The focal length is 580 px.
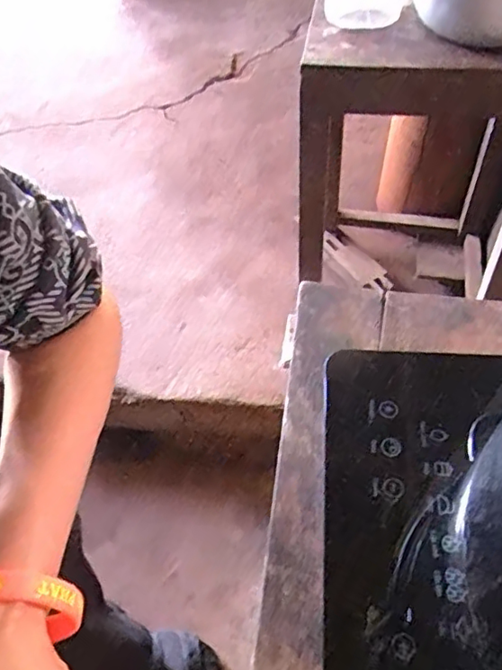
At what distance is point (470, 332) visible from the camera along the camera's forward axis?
18.86 inches

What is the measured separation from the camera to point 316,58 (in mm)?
722

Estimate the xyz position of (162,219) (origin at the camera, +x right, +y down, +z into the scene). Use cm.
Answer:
(-24.1, -31.3, 157.0)

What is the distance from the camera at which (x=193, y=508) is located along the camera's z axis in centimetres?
123.3

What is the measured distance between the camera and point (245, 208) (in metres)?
1.54

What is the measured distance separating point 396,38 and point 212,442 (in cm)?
81.4

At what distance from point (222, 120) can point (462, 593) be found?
1.65 m

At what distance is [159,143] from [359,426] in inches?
60.18

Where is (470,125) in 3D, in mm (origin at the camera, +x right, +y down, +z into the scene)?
(333, -318, 881)

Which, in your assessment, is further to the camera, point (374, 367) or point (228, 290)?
point (228, 290)

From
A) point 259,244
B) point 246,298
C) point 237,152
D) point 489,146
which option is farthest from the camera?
point 237,152

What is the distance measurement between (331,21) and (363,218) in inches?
23.15

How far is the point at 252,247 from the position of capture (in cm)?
144.1

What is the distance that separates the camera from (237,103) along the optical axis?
1.78m

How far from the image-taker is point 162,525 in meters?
1.24

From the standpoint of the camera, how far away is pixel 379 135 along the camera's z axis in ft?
5.11

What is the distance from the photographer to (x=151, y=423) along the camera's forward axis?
126.1cm

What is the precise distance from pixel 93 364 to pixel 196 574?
97.3 centimetres

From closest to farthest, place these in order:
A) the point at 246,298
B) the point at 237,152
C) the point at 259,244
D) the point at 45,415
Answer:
the point at 45,415 < the point at 246,298 < the point at 259,244 < the point at 237,152

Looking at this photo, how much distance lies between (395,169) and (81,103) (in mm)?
1228

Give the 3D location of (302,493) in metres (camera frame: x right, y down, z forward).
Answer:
(0.036, 0.112, 0.414)

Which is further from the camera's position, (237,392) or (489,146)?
(237,392)

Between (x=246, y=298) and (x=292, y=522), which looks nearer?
(x=292, y=522)
